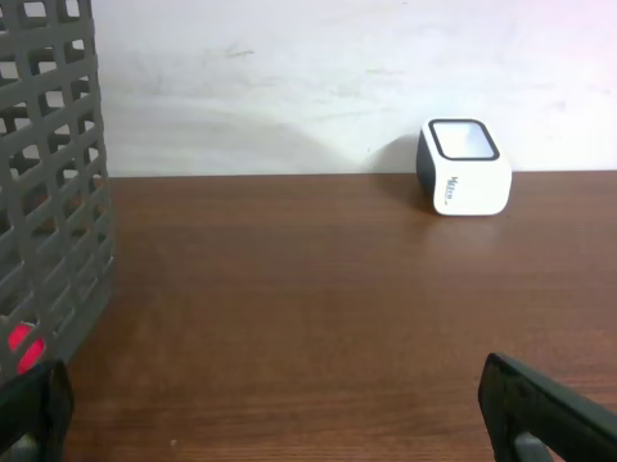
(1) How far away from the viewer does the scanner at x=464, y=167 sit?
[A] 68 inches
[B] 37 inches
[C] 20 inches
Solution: C
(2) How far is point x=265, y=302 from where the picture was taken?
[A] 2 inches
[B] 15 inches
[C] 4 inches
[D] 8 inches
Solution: B
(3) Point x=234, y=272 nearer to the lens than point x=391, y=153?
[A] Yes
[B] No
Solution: A
